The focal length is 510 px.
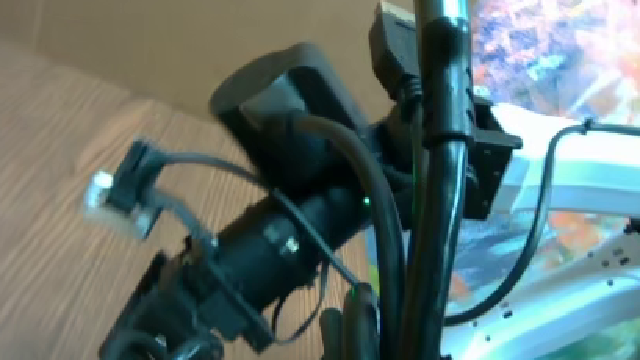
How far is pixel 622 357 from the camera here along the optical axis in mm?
1235

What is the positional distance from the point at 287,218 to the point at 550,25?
0.72 m

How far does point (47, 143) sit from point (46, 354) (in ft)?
1.05

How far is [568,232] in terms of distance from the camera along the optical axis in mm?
1085

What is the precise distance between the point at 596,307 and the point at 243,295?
282 mm

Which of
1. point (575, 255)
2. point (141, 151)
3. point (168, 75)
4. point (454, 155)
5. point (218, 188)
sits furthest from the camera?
point (575, 255)

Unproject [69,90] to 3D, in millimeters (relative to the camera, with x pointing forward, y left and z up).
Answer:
(823, 374, 135)

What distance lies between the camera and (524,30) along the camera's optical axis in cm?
83.6

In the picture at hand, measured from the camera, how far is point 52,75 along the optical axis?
83.2cm

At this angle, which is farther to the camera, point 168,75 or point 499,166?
point 168,75

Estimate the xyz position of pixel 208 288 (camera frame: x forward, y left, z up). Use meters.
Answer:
(0.281, 0.059, -0.059)

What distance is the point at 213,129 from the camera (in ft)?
3.00

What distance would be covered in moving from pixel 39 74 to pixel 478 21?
2.259 ft

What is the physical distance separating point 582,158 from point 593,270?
138 millimetres

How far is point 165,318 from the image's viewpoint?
266mm

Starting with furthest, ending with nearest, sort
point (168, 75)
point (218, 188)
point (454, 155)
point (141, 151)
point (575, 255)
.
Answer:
point (575, 255) → point (168, 75) → point (218, 188) → point (141, 151) → point (454, 155)

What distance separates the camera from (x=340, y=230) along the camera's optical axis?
31.9 cm

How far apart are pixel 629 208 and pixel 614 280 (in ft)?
0.27

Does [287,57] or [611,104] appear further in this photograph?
[611,104]

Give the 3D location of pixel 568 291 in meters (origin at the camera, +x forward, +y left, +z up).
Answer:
(0.398, -0.207, -0.093)

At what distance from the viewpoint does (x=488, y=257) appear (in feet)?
3.69

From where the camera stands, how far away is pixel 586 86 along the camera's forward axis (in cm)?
88.1

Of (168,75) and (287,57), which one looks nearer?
(287,57)
